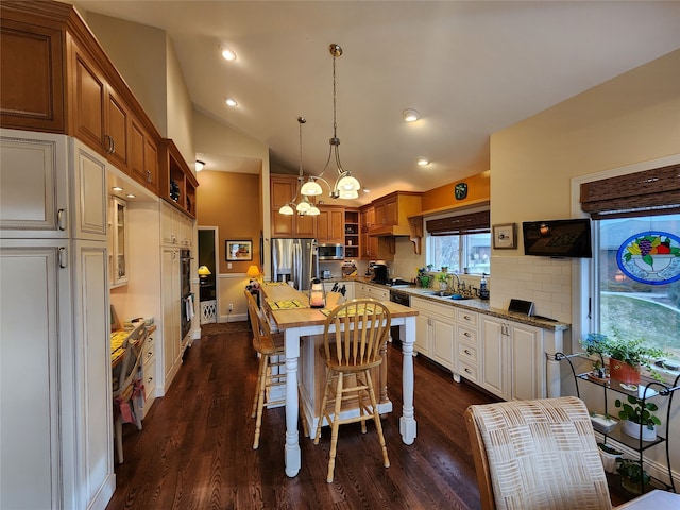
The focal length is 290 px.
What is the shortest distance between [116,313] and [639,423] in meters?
4.03

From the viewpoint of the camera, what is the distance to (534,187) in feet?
8.35

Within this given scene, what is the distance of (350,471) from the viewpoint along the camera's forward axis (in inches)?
74.9

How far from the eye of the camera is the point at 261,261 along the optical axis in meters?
5.65

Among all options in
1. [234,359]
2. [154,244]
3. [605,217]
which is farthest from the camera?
[234,359]

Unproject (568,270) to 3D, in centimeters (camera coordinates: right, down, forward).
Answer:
(183, 12, 228)

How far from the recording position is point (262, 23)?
2449mm

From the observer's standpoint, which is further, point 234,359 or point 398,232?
point 398,232

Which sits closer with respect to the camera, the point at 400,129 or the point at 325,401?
the point at 325,401

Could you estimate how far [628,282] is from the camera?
6.58 feet

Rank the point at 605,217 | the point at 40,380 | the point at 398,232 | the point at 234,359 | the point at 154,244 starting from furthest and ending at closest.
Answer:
1. the point at 398,232
2. the point at 234,359
3. the point at 154,244
4. the point at 605,217
5. the point at 40,380

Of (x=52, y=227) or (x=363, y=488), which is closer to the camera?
(x=52, y=227)

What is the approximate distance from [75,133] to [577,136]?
3229 mm

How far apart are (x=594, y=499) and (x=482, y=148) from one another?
122 inches

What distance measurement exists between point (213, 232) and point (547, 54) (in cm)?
577

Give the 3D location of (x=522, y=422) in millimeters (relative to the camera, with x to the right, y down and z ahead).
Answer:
(600, 551, 942)

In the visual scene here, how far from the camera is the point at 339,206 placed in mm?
6055

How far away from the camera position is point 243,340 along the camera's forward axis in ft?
15.7

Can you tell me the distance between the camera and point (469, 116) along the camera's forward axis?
2768 mm

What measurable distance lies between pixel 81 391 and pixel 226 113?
418 centimetres

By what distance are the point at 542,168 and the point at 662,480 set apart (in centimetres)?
225

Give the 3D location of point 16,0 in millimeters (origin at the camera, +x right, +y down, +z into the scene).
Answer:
(-1413, -1111, 1250)

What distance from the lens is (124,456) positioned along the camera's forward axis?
208 centimetres
